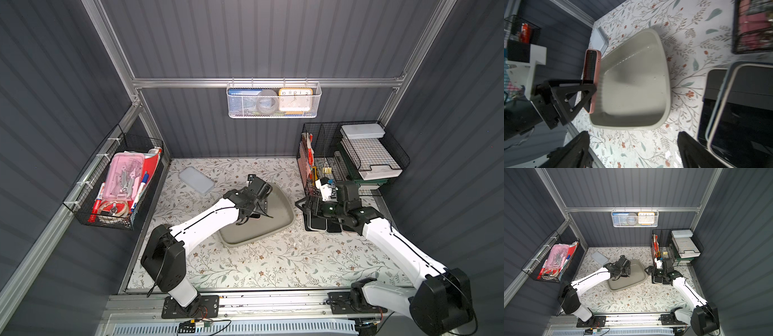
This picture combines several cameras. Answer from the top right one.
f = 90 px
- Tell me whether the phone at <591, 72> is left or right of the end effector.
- Left.
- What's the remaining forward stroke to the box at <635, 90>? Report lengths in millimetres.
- 226 millimetres.
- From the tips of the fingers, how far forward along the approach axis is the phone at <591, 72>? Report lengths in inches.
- 5.8 inches.
